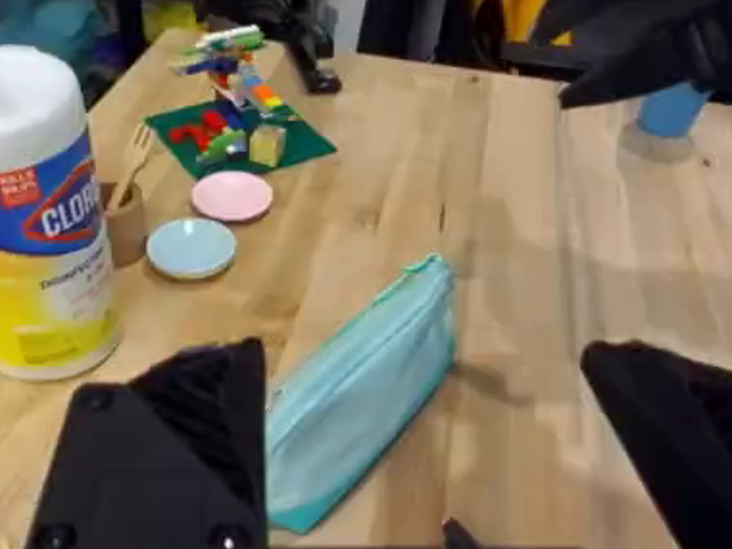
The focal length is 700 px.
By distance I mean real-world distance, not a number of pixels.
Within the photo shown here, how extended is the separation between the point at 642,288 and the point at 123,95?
1.985ft

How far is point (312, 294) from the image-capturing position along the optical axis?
60.0cm

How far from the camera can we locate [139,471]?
11.3 centimetres

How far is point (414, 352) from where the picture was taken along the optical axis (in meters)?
0.470

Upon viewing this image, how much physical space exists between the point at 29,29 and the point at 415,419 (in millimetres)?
2060

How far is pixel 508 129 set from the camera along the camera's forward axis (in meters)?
0.849

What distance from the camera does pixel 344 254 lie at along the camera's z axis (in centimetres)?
64.5

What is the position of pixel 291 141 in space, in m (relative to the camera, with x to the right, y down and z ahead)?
(-0.084, -0.148, 0.778)

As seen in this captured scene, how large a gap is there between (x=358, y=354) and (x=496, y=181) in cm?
39.1

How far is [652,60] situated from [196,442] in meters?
0.288

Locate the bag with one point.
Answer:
(360,394)

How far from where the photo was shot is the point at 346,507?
453 millimetres

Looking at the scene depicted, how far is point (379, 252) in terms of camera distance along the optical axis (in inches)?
25.70

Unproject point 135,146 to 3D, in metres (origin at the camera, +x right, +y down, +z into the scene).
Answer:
(-0.251, -0.140, 0.742)

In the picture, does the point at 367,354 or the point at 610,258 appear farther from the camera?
the point at 610,258

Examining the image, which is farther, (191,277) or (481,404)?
(191,277)

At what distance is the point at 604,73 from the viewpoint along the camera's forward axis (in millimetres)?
343

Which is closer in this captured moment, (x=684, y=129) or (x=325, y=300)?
(x=325, y=300)
